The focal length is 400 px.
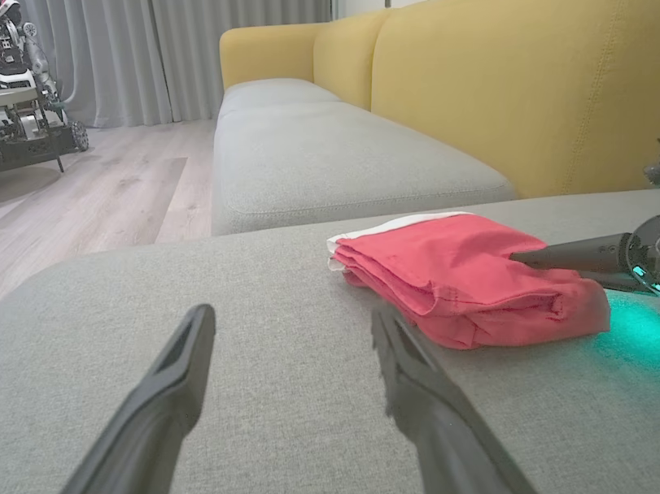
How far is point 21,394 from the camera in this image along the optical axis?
26.1 centimetres

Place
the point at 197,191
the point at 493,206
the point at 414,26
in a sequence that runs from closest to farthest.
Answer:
the point at 493,206 → the point at 414,26 → the point at 197,191

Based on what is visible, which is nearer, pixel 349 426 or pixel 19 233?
pixel 349 426

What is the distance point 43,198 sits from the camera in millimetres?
1771

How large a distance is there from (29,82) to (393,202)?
2.703 metres

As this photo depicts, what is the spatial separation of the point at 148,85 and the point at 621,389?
13.055 ft

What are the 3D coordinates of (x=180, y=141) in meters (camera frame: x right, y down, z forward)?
(-1.048, -0.737, 2.707)

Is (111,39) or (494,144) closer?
(494,144)

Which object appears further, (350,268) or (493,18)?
(493,18)

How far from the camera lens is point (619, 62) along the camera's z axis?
638 mm

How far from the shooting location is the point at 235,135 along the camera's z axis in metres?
1.123

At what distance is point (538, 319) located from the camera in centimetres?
26.7

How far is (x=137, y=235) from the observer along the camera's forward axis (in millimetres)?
1363

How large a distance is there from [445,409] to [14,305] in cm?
46.3

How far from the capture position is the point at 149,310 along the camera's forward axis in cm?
33.9

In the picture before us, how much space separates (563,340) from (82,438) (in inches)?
12.94

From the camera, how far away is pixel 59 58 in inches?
126.19

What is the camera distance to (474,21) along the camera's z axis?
939mm

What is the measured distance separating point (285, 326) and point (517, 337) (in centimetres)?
16.1

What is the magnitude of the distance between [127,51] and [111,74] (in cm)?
24.5

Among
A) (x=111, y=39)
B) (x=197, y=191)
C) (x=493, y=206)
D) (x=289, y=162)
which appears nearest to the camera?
(x=493, y=206)

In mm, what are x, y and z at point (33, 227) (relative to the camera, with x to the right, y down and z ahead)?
(-1167, -76, 1451)

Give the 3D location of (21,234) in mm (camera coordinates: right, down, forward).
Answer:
(-1178, -49, 1399)
